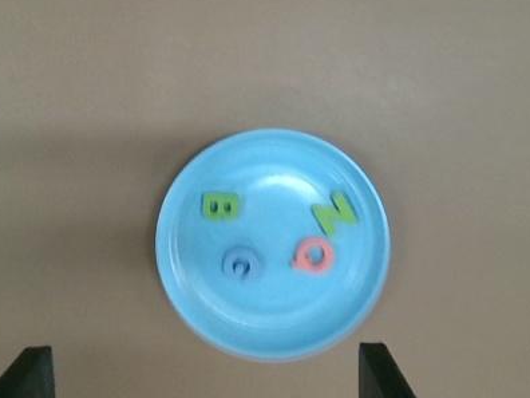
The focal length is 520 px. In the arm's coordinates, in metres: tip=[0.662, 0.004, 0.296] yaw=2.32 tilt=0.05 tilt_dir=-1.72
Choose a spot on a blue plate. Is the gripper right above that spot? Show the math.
Blue plate: at (264, 323)
Spot straight below the gripper: (235, 208)
Gap right in the picture ≈ 0.024 m
Gap up in the picture ≈ -0.104 m
Picture right, in the arm's axes = (cos(yaw), sin(yaw)) = (cos(2.32), sin(2.32)) = (-0.681, 0.732)
Picture up, in the arm's axes = (-sin(yaw), cos(yaw)) = (-0.732, -0.681)
Move = gap right * picture right + gap up * picture up = 0.024 * (-0.681, 0.732) + (-0.104) * (-0.732, -0.681) = (0.060, 0.088) m
Target = tip + move = (0.662, 0.004) + (0.060, 0.088) = (0.722, 0.092) m
Length of the move = sqrt(0.060^2 + 0.088^2) = 0.107 m
Lined up (within 0.02 m)? 0.107 >= 0.02, so no
